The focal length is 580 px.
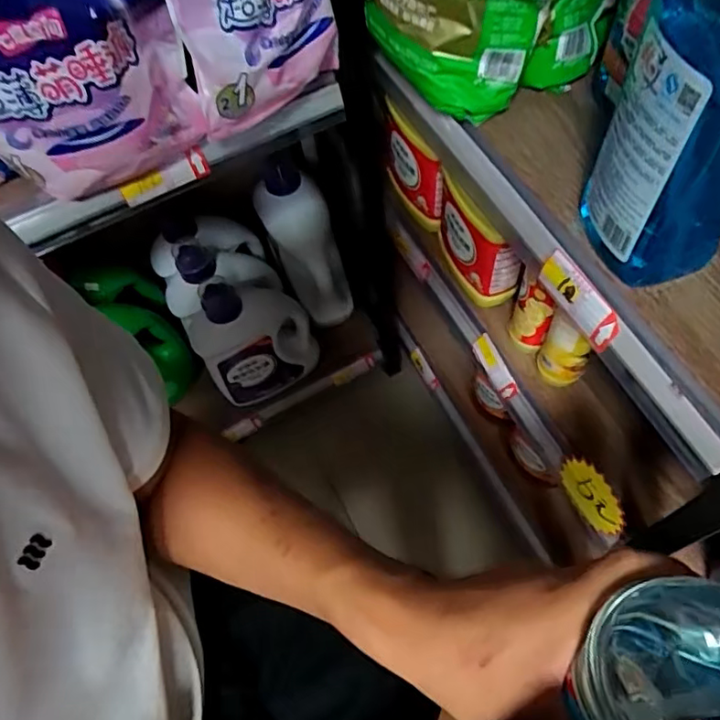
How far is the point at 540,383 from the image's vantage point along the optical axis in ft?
2.39

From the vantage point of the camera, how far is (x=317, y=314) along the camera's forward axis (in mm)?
1139

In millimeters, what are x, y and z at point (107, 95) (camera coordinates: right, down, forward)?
(-215, -225, 506)

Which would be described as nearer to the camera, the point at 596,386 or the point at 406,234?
the point at 596,386

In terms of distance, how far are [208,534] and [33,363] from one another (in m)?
0.17

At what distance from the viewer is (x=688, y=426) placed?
0.44 m

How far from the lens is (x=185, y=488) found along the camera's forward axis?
374 millimetres

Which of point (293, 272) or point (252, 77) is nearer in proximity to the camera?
point (252, 77)

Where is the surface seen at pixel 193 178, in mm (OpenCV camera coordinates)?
(-180, -196, 638)

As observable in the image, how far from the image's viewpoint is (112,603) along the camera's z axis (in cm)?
31.6

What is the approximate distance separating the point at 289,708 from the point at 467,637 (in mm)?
217

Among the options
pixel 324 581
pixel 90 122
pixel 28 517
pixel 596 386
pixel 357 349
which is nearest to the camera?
pixel 28 517

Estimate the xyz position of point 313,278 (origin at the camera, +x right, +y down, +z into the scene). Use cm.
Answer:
(-8.5, -14.8, 106.6)

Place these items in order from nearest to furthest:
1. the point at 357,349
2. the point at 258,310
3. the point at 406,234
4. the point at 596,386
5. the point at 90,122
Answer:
1. the point at 90,122
2. the point at 596,386
3. the point at 406,234
4. the point at 258,310
5. the point at 357,349

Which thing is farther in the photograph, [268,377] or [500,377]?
[268,377]

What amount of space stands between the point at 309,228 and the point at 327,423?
0.46m

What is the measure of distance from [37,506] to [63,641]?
0.260 ft

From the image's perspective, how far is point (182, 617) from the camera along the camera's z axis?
1.314 feet

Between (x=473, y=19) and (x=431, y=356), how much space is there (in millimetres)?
682

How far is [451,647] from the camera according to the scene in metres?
0.28

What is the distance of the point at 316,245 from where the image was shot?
1.02 m

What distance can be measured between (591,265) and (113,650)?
17.72 inches

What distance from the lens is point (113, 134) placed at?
1.781 ft
